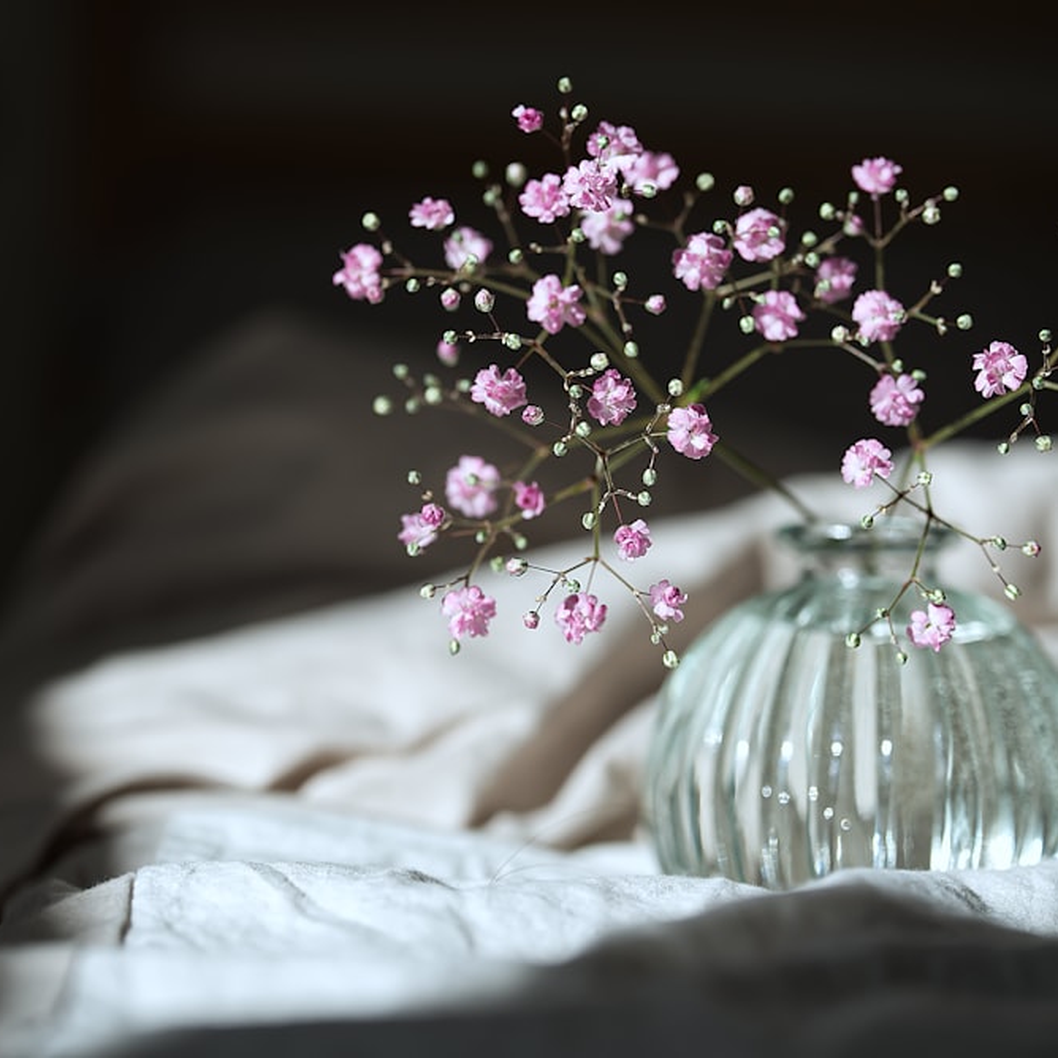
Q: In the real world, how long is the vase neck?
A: 3.4 centimetres
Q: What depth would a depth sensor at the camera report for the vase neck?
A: 52.7 centimetres
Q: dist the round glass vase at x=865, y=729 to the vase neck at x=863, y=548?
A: 4.1 centimetres
